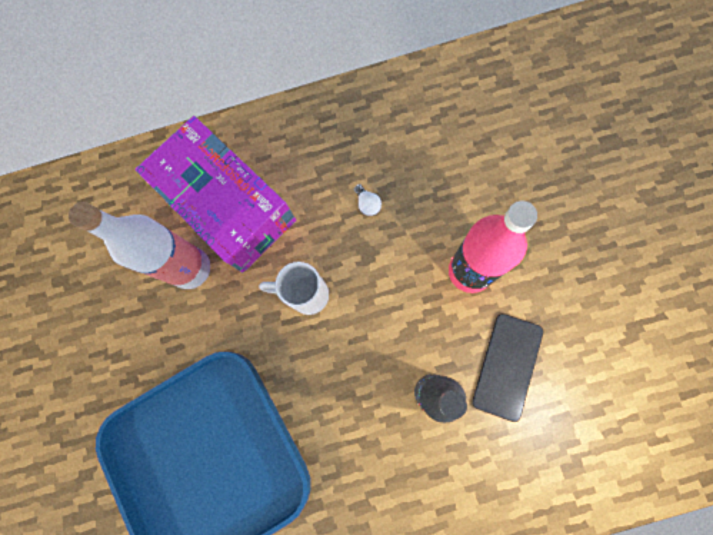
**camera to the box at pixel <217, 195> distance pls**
Estimated at 73.8 centimetres.

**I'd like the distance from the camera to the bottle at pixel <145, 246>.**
Depth: 61.2 centimetres.

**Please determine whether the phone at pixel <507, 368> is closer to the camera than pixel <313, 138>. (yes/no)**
yes

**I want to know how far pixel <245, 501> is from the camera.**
It's about 72.8 centimetres away.

